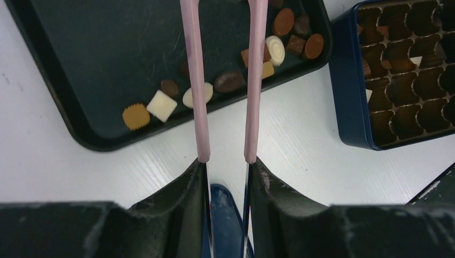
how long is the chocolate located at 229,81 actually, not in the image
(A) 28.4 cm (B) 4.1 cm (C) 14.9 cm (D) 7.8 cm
(B) 4.1 cm
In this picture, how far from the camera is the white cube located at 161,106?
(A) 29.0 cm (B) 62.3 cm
(A) 29.0 cm
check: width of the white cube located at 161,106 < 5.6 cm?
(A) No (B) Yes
(B) Yes
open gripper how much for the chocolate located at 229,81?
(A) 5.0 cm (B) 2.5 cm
(B) 2.5 cm
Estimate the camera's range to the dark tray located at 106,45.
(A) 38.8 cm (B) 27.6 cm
(B) 27.6 cm
